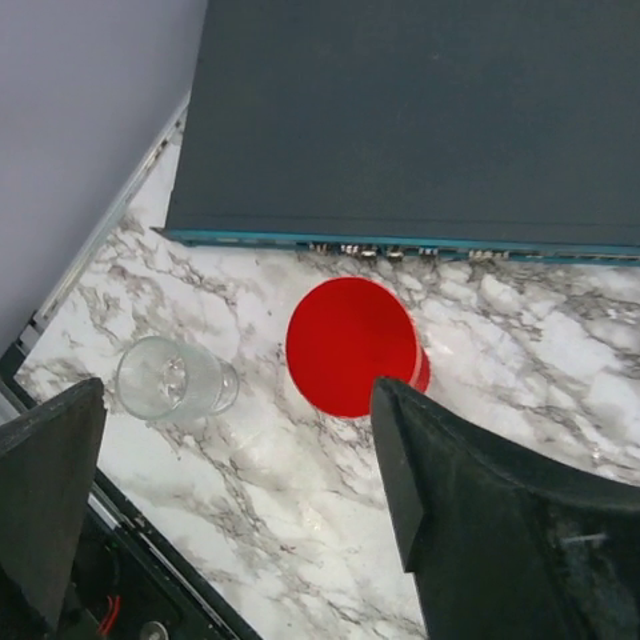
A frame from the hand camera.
- How much approach distance remains between the fingertips and the red cup @ (352, 336) in centimetres?
- The approach depth from the fingertips to the red cup @ (352, 336) is about 15.5 cm.
- Right or left: which way to slide the gripper toward the red cup @ (352, 336)?
- Relative to the end effector, the red cup @ (352, 336) falls on the right.
